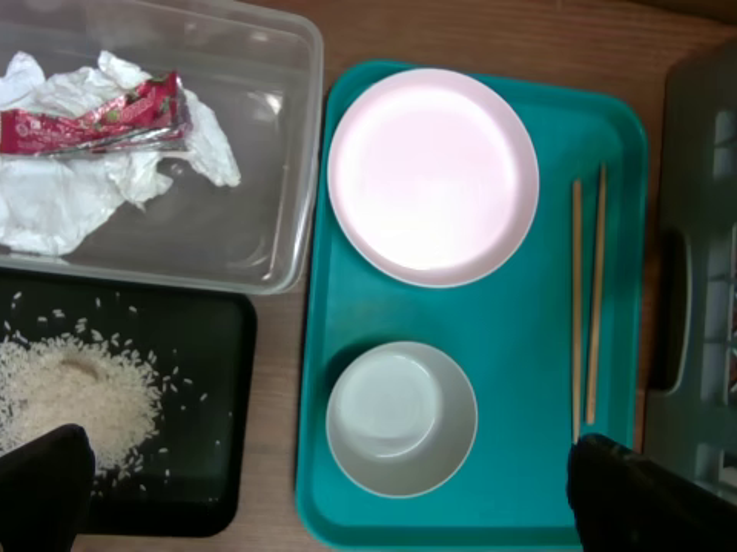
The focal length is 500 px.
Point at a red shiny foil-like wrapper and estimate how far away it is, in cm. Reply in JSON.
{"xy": [142, 121], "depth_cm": 36.2}
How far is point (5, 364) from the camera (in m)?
0.383
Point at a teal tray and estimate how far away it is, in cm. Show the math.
Position in the image: (496, 321)
Opposite edges: (309, 301), (639, 319)
Apparent size = √((639 − 309)² + (319 − 301)²) = 330 px
Physical size ≈ 30.5 cm
Distance from the camera = focal length × physical size ÷ apparent size = 500 × 30.5 ÷ 330 = 46.2 cm
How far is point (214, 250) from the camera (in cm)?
41.3
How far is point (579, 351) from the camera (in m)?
0.460
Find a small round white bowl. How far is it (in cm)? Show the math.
Position in the image: (401, 420)
Opposite edges: (402, 342), (402, 497)
Apparent size = 497 − 342 = 155 px
Physical size ≈ 12.3 cm
Distance from the camera = focal length × physical size ÷ apparent size = 500 × 12.3 ÷ 155 = 39.7 cm
